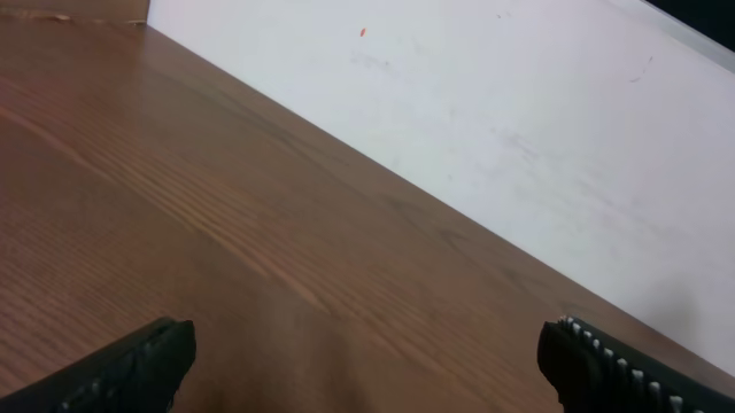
The estimated depth of point (260, 24) from the camera is 59.7 cm.
Seen from the camera, the white wall near (517, 115) lies at a depth of 55.2 cm.
Seen from the camera, point (596, 125) lies at a depth of 53.0 cm.
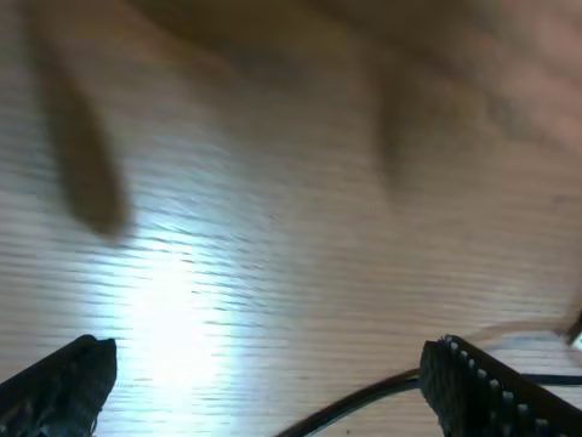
The estimated depth of point (481, 307) from the camera is 16.2 cm.
Seen from the camera, point (64, 278) lies at a depth of 11.3 cm.
Seen from the camera, point (238, 147) lies at a depth of 10.9 cm.
